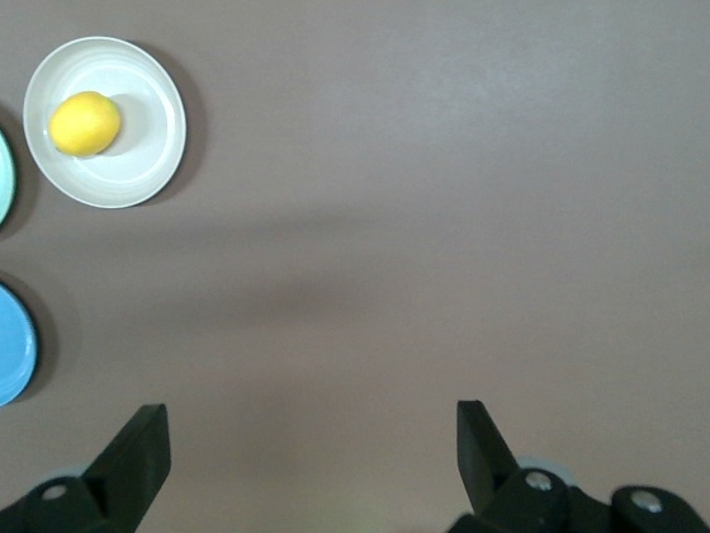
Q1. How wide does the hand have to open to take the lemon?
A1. 3.0 inches

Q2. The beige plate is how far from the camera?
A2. 23.4 inches

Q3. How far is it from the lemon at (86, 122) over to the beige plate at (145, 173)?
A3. 3.4 inches

